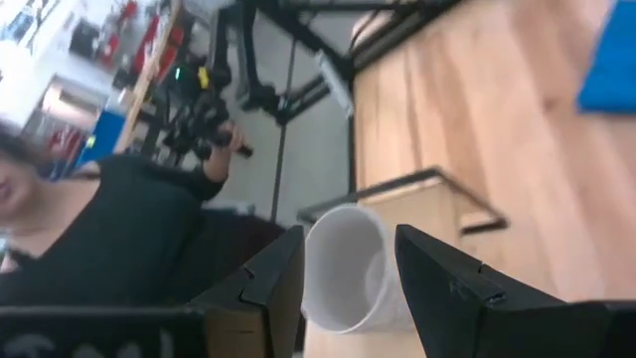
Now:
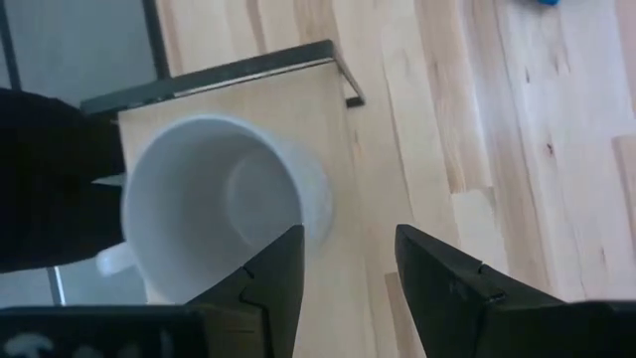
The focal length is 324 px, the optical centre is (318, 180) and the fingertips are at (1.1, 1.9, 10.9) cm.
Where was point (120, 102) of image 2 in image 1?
[319, 211]
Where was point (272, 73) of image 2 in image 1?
[407, 191]
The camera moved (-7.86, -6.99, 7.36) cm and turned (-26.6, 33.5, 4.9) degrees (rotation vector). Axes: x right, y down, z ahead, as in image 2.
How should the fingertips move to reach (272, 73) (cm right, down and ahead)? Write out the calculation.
Same point in image 1: (407, 191)
Lens distortion: small
Without the rotation = (407, 191) rotated by (26.6, -33.5, -4.9) degrees = (200, 25)
Parallax in x = 200 - 272 = -72 px
Pixels from centre = 200 - 318 = -118 px
Depth = (focal length * move right - pixels from centre * move ahead) / parallax = (324 * (-7.86) - (-118) * 7.36) / (-72) = (-2546.64 - (-868.48)) / (-72) = -1678.16 / (-72) = 23.3 cm
Right of the camera = (x - centre x) * depth / focal length = (272 - 318) * 23.3 / 324 = -3.3 cm
Down from the camera = (y - centre y) * depth / focal length = (73 - 180) * 23.3 / 324 = -7.7 cm
From the fingertips = (right, down, depth) - fingertips = (-3.3, -7.7, 23.3) - (1.1, 1.9, 10.9) = (-4.4, -9.6, 12.4) cm
Between the fingers? no
